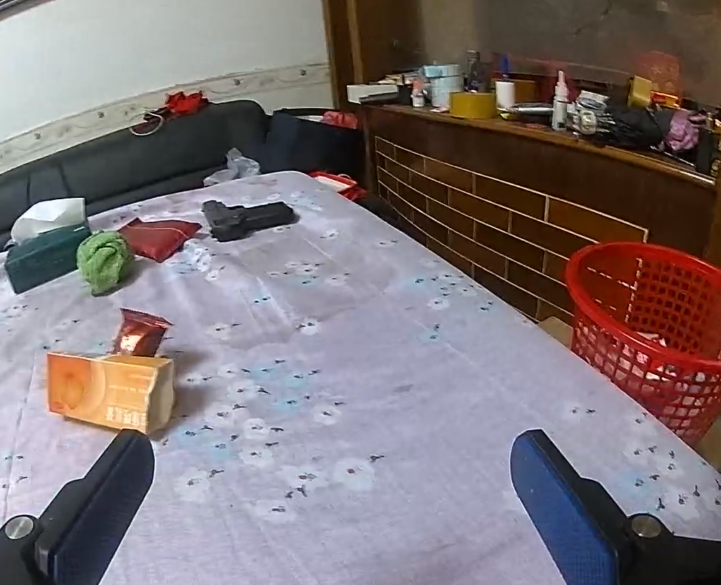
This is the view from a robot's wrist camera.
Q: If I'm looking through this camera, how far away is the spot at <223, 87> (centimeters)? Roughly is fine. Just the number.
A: 163
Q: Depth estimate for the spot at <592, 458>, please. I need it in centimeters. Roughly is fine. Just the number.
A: 21
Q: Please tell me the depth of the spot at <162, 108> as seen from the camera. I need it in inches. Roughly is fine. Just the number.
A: 60
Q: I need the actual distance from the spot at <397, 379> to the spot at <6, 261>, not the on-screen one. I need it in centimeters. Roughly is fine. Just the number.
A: 55
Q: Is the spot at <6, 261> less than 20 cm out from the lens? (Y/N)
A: N
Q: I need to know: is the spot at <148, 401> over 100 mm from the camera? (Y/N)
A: Y
